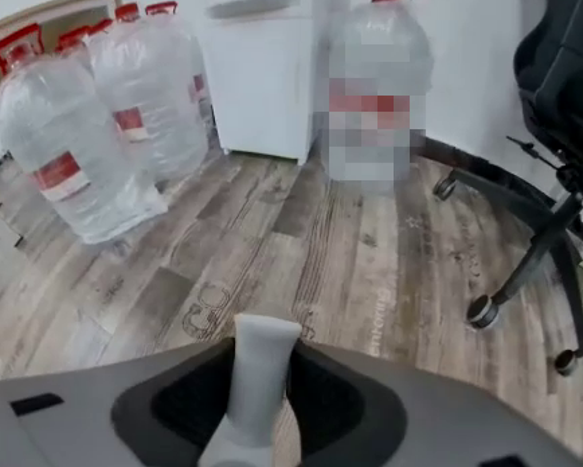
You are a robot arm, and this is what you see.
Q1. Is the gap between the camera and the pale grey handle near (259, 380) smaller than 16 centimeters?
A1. yes

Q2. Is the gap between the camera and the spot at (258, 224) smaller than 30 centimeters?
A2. no

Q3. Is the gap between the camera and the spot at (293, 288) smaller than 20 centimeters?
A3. no

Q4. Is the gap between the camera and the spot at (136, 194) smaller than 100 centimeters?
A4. yes

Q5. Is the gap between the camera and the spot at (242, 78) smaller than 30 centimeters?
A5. no

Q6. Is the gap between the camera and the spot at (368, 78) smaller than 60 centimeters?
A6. yes

